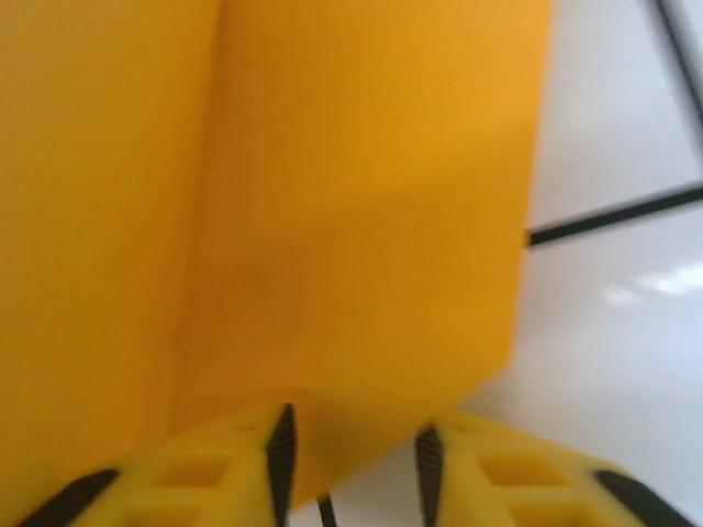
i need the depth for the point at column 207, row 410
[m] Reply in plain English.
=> That's 0.108 m.
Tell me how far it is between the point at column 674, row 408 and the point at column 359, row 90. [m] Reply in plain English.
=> Best guess: 0.095 m.
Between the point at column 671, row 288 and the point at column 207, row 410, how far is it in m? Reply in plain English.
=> About 0.106 m.
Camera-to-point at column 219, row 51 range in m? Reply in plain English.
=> About 0.113 m from the camera.
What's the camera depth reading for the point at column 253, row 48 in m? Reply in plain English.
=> Depth: 0.110 m.
